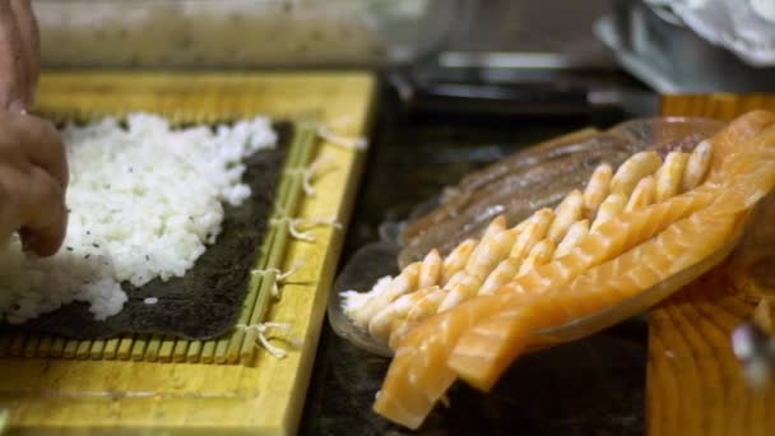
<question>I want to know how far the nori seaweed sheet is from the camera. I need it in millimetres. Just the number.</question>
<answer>749</answer>
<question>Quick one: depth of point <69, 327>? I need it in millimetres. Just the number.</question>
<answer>718</answer>
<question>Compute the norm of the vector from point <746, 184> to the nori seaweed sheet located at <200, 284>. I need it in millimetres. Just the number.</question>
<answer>276</answer>
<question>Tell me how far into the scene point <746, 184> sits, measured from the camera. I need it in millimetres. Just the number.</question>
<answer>699</answer>
